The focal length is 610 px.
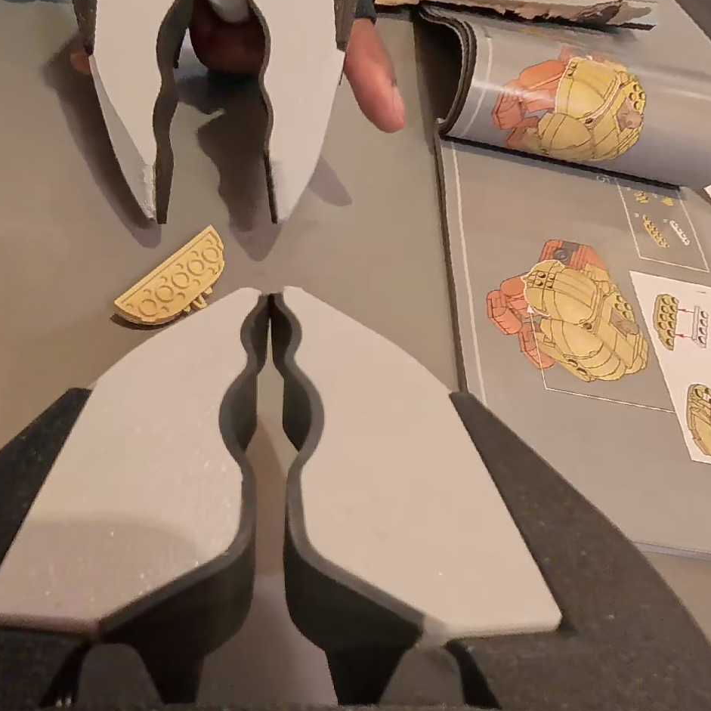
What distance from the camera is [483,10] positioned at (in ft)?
1.222

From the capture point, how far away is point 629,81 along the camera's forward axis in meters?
0.279

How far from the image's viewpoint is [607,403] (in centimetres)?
23.3

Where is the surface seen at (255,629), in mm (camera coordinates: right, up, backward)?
(-27, -70, -156)

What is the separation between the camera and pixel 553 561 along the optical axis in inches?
2.97

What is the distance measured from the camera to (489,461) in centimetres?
8.8

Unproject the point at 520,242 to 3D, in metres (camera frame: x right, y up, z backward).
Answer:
(0.067, 0.049, -0.268)

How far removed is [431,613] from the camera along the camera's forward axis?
6.7 centimetres

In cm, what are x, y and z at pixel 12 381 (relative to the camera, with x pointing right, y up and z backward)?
(-10.3, -0.8, -16.9)

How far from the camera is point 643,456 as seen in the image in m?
0.224

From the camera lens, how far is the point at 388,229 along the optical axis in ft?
0.832

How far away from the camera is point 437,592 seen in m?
0.070
